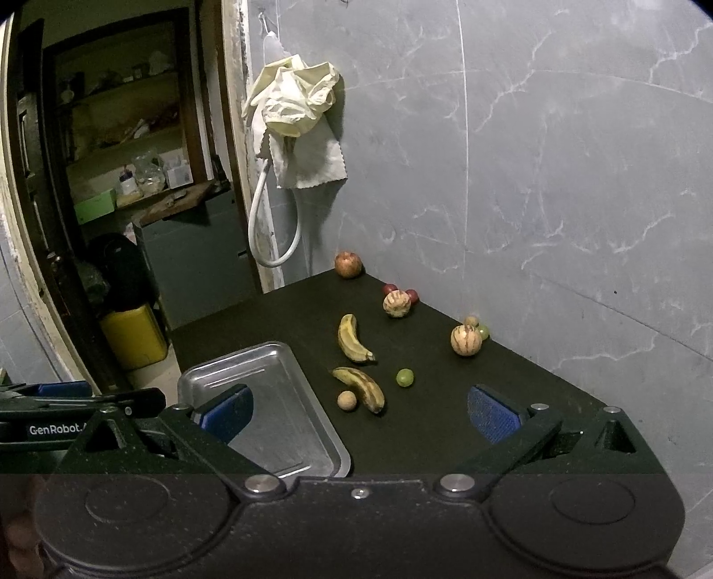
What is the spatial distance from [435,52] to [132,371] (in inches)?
84.12

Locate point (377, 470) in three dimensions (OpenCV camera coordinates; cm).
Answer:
(2.1, 20.2, 37.5)

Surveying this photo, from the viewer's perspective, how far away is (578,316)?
41.9 cm

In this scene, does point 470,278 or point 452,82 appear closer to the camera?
point 452,82

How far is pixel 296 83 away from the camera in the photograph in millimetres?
618

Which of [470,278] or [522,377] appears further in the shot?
[470,278]

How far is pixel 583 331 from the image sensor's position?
0.419 meters

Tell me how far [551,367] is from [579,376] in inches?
2.16

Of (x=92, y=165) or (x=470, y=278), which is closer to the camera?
(x=470, y=278)

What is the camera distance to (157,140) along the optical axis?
1.664m

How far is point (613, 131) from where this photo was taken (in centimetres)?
27.5

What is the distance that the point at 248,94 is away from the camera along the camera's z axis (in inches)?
30.85

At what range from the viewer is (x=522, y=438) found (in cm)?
7.0

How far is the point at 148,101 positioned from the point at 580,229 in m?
2.306

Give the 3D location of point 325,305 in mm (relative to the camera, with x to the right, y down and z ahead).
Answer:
(-76, -2, 716)

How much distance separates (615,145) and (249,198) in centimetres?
93.9

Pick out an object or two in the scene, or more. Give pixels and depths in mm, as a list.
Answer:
- empty steel tray (285, 401): 484 mm

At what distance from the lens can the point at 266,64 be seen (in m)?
0.722
